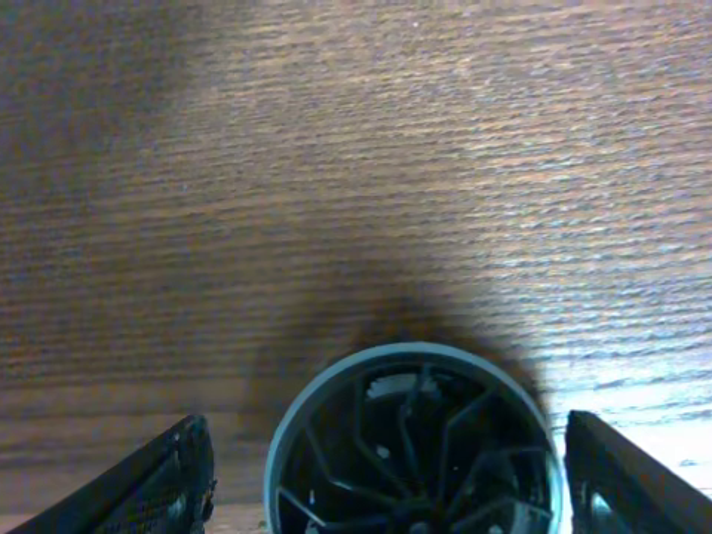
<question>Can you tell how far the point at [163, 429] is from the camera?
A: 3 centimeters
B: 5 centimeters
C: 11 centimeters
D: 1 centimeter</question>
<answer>C</answer>
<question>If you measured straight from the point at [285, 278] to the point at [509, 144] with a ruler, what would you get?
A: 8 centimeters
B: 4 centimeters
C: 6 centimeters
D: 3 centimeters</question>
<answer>C</answer>
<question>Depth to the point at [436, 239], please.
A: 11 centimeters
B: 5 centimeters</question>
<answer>A</answer>
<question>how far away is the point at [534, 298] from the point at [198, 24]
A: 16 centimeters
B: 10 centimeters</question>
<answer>B</answer>
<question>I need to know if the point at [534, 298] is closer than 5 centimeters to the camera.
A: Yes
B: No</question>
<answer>B</answer>
